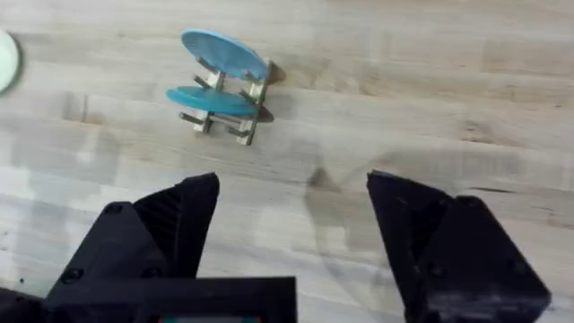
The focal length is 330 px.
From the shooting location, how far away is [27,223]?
537 millimetres

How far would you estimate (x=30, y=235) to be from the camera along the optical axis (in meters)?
0.534

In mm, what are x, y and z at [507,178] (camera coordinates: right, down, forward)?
(270, 27, 410)

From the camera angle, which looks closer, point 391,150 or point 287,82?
point 391,150

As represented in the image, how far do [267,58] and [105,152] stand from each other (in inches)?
11.65

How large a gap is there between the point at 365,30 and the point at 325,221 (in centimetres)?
26.7

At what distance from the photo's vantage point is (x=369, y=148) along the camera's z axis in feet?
1.452

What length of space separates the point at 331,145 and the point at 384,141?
0.071m

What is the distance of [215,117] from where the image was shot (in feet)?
1.554

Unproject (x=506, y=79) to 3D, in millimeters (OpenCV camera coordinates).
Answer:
(273, -98, 415)

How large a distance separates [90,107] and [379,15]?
46.5 cm

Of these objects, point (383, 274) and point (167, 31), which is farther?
point (167, 31)

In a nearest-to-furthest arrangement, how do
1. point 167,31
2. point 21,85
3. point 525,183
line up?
point 525,183 < point 167,31 < point 21,85

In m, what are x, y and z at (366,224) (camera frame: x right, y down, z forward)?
(0.101, 0.091, 0.438)

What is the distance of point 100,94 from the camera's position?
0.524 metres

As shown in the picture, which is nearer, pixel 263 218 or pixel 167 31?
pixel 263 218

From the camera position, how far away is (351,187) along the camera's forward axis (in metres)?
0.445

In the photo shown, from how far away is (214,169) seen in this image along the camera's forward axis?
482 millimetres

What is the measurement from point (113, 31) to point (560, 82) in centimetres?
63.7

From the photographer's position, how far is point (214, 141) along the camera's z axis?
1.588 feet

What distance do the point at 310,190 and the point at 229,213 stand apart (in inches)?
4.87

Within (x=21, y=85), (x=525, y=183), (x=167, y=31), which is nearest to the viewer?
(x=525, y=183)

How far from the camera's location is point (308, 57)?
0.464 meters
